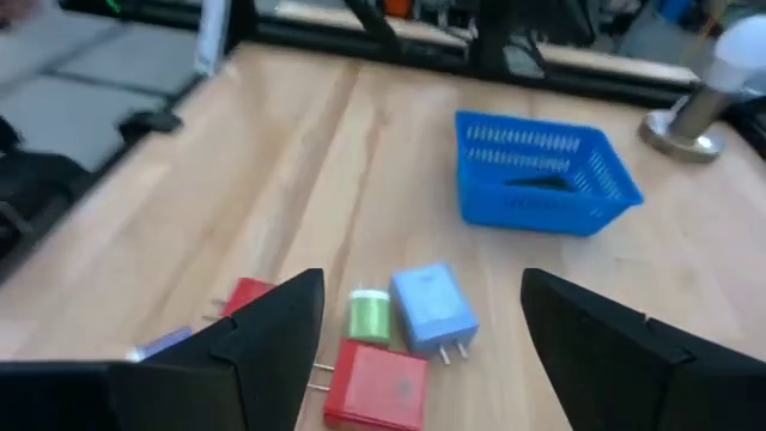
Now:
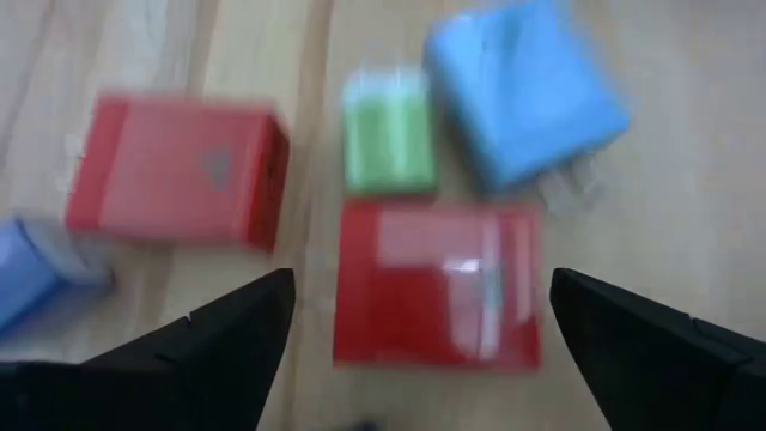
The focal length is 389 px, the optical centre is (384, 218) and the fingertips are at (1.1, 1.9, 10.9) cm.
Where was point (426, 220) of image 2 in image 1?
[380, 353]
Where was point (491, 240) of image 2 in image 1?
[409, 367]
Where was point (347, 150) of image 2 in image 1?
[349, 318]
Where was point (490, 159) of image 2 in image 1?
[414, 331]
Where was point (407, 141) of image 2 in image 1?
[378, 318]
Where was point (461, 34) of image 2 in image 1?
[406, 277]
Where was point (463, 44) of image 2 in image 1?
[408, 281]
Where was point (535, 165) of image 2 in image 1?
[435, 336]
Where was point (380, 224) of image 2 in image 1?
[358, 350]
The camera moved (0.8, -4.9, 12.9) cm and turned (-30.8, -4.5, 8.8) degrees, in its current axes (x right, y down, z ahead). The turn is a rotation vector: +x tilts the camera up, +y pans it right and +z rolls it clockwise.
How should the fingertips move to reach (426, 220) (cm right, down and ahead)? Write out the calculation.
Match in image 1: (380, 353)
Lens distortion: small
Without the rotation = (380, 353) rotated by (30.8, 4.5, -8.8) degrees = (415, 135)
Disparity in y = 135 - 220 = -85 px
Pixels from centre = 135 - 218 = -83 px
Depth = (focal length * move down - pixels from centre * move ahead) / disparity = (389 * (-4.9) - (-83) * 12.9) / (-85) = (-1906.1 - (-1070.7)) / (-85) = -835.4 / (-85) = 9.8 cm
Right of the camera = (x - centre x) * depth / focal length = (426 - 384) * 9.8 / 389 = 1.1 cm
Down from the camera = (y - centre y) * depth / focal length = (220 - 218) * 9.8 / 389 = 0.1 cm
From the fingertips = (right, down, depth) - fingertips = (1.1, 0.1, 9.8) - (1.1, 1.9, 10.9) = (0.0, -1.8, -1.1) cm
If I closed now, would that point be between the fingertips? no
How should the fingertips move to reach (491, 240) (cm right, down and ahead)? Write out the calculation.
Match in image 1: (409, 367)
Lens distortion: small
Without the rotation = (409, 367) rotated by (30.8, 4.5, -8.8) degrees = (444, 144)
Disparity in y = 144 - 240 = -96 px
Pixels from centre = 144 - 218 = -74 px
Depth = (focal length * move down - pixels from centre * move ahead) / disparity = (389 * (-4.9) - (-74) * 12.9) / (-96) = (-1906.1 - (-954.6)) / (-96) = -951.5 / (-96) = 9.9 cm
Right of the camera = (x - centre x) * depth / focal length = (491 - 384) * 9.9 / 389 = 2.7 cm
Down from the camera = (y - centre y) * depth / focal length = (240 - 218) * 9.9 / 389 = 0.6 cm
From the fingertips = (right, down, depth) - fingertips = (2.7, 0.6, 9.9) - (1.1, 1.9, 10.9) = (1.6, -1.3, -1.0) cm
If I closed now, would that point be between the fingertips? maybe
